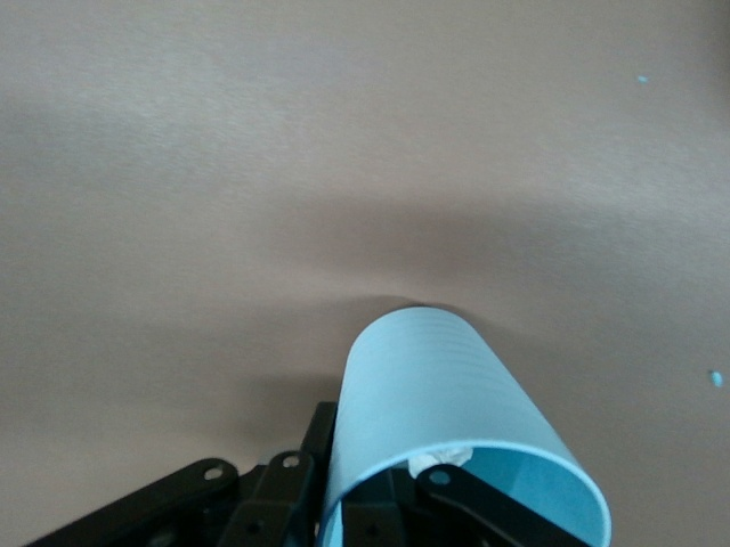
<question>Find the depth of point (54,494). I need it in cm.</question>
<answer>20.1</answer>
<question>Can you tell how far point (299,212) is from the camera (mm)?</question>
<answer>176</answer>
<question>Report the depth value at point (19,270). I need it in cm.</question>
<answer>17.8</answer>
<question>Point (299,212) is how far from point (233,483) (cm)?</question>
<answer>10.2</answer>
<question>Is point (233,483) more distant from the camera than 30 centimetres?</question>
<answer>No</answer>
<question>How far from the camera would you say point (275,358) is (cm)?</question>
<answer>18.9</answer>
